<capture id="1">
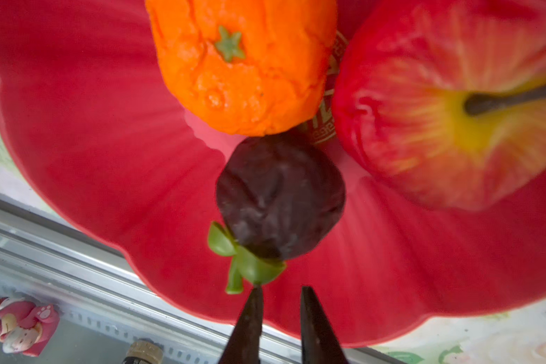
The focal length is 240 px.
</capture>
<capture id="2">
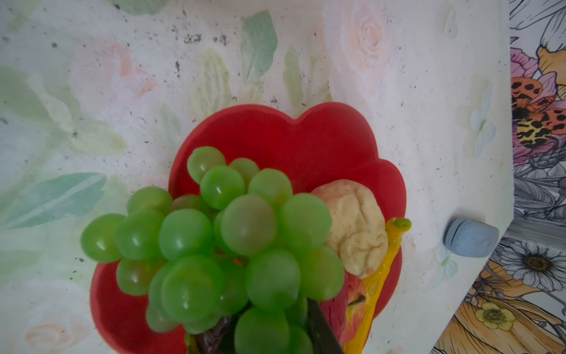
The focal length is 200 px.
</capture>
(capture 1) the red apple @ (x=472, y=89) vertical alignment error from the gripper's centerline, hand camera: up: 7.7 centimetres
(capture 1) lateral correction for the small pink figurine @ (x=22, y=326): left
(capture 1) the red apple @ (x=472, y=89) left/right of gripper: right
